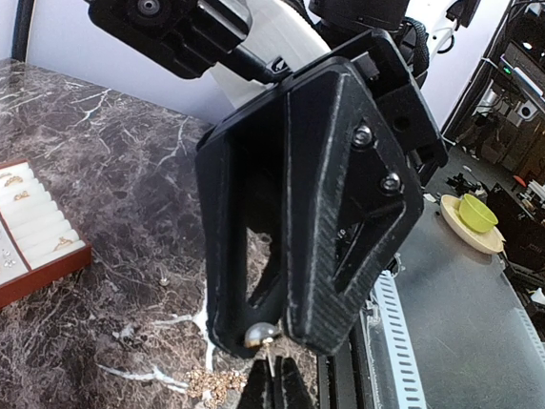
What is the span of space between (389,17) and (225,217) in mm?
137

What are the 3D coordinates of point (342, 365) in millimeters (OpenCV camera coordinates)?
(67, 154, 283)

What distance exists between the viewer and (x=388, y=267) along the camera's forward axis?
0.442 metres

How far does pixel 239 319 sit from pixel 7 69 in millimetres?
722

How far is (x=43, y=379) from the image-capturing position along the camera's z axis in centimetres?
16.7

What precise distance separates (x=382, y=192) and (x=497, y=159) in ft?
19.210

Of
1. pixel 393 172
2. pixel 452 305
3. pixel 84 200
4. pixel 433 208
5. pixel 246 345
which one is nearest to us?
pixel 246 345

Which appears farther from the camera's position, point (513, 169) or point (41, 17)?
point (513, 169)

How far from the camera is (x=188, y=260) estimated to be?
31.8 cm

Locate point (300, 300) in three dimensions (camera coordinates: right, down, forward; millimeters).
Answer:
(7, 23, 75)

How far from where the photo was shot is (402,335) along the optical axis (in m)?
0.341

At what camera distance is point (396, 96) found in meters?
0.116

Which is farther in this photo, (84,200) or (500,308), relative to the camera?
(500,308)

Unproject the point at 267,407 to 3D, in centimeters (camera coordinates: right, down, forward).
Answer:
(-0.1, 4.9, 6.8)

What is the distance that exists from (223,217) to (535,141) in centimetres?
580.0

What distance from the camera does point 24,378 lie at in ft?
0.521

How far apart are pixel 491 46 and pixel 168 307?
0.744m

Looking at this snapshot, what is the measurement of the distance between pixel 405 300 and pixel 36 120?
0.584 meters

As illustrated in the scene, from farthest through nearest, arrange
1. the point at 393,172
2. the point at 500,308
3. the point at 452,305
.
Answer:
the point at 500,308 → the point at 452,305 → the point at 393,172

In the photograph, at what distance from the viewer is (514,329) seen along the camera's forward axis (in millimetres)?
437

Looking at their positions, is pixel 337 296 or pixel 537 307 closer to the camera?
pixel 337 296

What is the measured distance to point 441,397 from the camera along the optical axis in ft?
0.922

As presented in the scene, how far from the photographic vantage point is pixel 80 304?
0.228 metres
